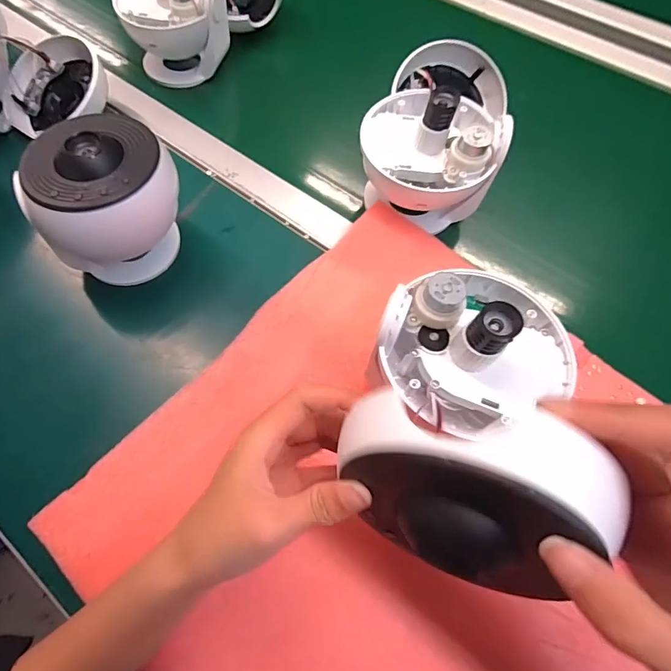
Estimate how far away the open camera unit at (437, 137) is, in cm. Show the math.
Endpoints: (436, 40), (436, 235)
Real span ≈ 18.8 cm
Span in the image = 235 − 40 = 195 px
Focal length ≈ 430 px
Distance from the camera = focal length × real span ÷ span in the image = 430 × 18.8 ÷ 195 = 41.5 cm
